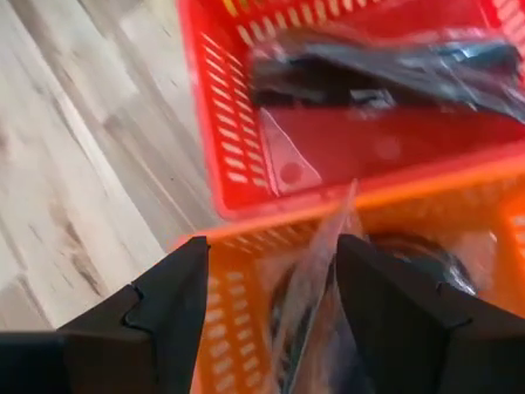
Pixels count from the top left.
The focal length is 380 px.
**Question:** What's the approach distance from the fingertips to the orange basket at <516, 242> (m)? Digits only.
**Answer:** 0.049

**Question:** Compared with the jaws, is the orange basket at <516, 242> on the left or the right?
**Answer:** right

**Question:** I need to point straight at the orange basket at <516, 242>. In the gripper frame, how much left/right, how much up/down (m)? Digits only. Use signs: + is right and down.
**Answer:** (0.108, 0.026)

